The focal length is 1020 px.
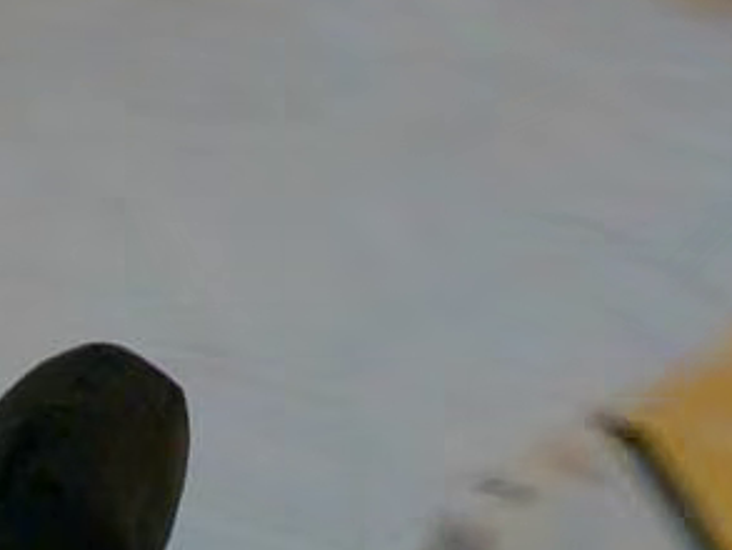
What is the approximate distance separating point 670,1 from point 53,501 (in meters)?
0.388

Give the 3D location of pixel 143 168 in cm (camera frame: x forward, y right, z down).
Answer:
(38.4, -8.2, -3.9)

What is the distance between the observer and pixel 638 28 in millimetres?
399

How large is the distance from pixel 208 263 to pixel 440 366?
0.311ft

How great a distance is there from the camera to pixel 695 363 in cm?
24.0

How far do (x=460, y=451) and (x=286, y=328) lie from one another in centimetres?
7.4

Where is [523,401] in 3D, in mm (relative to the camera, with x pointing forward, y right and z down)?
(264, 41, 33)

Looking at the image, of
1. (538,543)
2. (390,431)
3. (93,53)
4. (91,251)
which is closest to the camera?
(538,543)

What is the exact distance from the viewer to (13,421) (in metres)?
0.084

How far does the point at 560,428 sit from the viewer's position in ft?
0.825

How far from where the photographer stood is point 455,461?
0.253 m

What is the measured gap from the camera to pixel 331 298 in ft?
1.024

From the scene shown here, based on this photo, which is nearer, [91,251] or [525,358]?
[525,358]

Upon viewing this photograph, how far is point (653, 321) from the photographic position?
277 mm

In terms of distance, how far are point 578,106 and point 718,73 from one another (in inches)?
2.09

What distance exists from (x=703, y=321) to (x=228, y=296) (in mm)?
144

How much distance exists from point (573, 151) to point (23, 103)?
0.232 metres

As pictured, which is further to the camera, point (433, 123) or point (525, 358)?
point (433, 123)

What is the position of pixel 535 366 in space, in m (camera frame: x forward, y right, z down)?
(0.273, 0.046, 0.025)

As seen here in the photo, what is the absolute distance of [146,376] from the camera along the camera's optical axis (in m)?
0.104

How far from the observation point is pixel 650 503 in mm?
214

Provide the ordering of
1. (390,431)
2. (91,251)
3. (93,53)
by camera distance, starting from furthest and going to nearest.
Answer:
(93,53) > (91,251) > (390,431)

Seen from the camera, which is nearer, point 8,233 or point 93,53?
point 8,233
